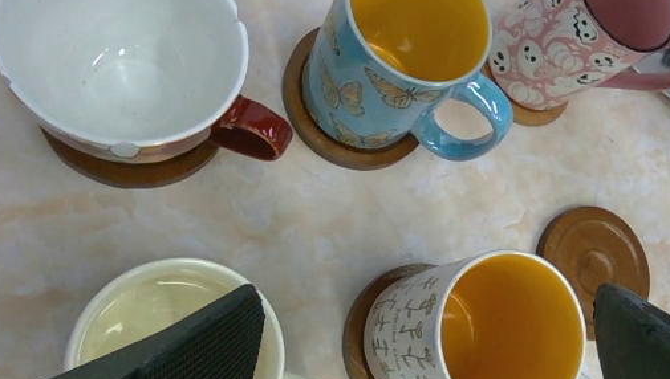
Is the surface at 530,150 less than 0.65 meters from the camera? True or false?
True.
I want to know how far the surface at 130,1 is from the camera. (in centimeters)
33.9 centimeters.
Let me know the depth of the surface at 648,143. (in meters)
0.494 meters.
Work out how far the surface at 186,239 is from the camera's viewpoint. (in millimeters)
368 millimeters.
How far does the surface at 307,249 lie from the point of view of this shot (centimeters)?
38.5 centimeters.
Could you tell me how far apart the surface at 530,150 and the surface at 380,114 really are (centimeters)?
17.7 centimeters.
